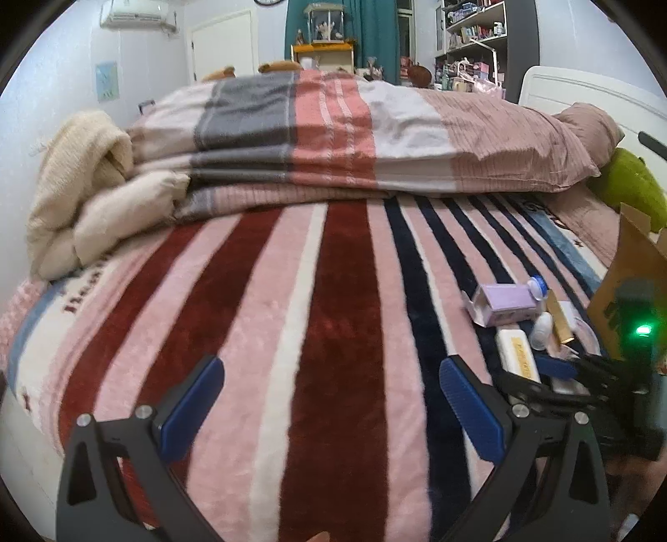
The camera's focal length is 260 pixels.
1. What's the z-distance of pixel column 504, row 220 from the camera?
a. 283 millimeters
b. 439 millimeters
b
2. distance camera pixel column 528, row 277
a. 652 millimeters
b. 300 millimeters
b
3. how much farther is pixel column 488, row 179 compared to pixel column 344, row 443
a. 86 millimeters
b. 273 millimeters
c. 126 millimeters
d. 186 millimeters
b
